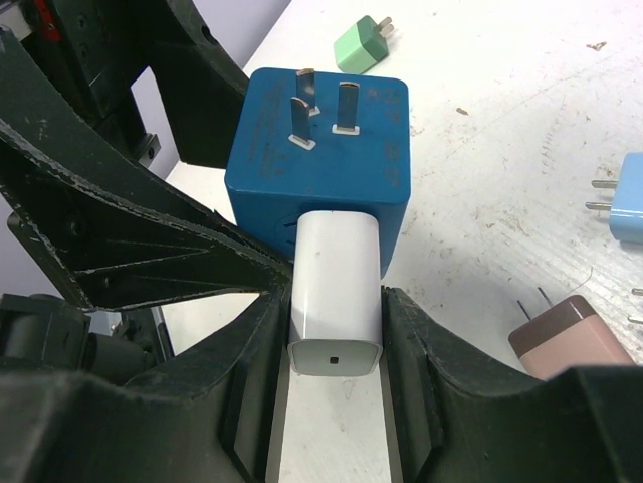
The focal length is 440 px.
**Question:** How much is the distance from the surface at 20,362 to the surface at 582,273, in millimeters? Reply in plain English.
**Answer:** Measured in 3D, the distance from the surface at 20,362 to the surface at 582,273 is 418 mm.

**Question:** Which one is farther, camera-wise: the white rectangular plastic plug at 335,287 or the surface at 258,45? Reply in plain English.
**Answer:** Of the pair the white rectangular plastic plug at 335,287 and the surface at 258,45, the one farther out is the surface at 258,45.

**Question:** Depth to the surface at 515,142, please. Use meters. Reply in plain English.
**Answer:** The camera is separated from the surface at 515,142 by 0.279 m.

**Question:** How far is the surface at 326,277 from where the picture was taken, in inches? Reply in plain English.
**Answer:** The surface at 326,277 is at a depth of 5.0 in.

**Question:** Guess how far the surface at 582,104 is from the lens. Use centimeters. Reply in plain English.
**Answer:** Looking through the camera, the surface at 582,104 is about 25.7 cm away.

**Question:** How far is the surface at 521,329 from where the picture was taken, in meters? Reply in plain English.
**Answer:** The camera sees the surface at 521,329 at a depth of 0.207 m.

